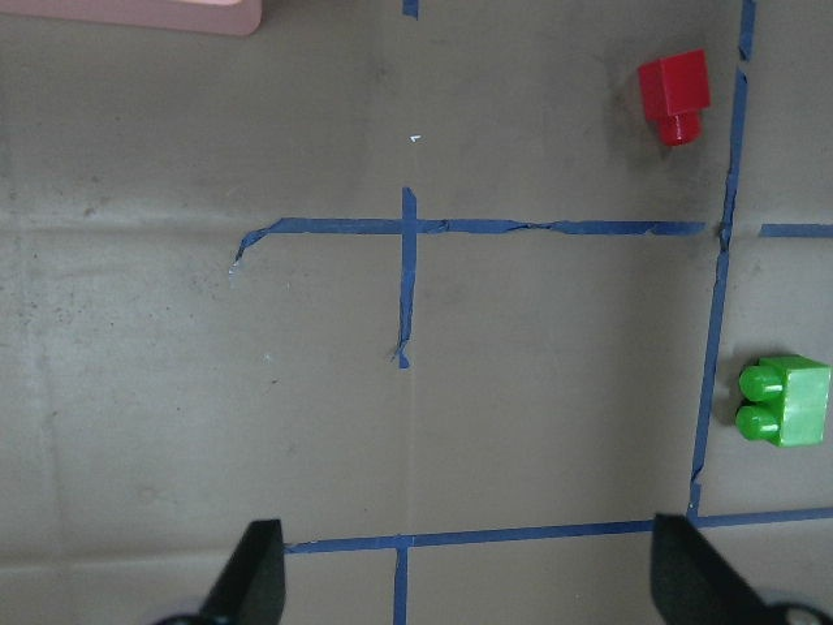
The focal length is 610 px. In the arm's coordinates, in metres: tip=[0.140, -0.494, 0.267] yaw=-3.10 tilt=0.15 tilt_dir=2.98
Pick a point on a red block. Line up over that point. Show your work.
Red block: at (672, 81)
Spot straight below the gripper: (380, 341)
Gap right in the image ≈ 0.190 m
Gap up in the image ≈ 0.168 m
Image right, in the arm's axes = (cos(yaw), sin(yaw)) = (cos(-3.10), sin(-3.10)) = (-0.999, -0.042)
Image up, in the arm's axes = (-sin(yaw), cos(yaw)) = (0.042, -0.999)
Move = gap right × image right + gap up × image up = 0.190 × (-0.999, -0.042) + 0.168 × (0.042, -0.999) = (-0.183, -0.176) m
New position = tip + move = (0.140, -0.494) + (-0.183, -0.176) = (-0.043, -0.670) m
Length of the move = √((-0.183)² + (-0.176)²) = 0.254 m
Lined up already (within 0.02 m)? 0.254 ≥ 0.02, so no
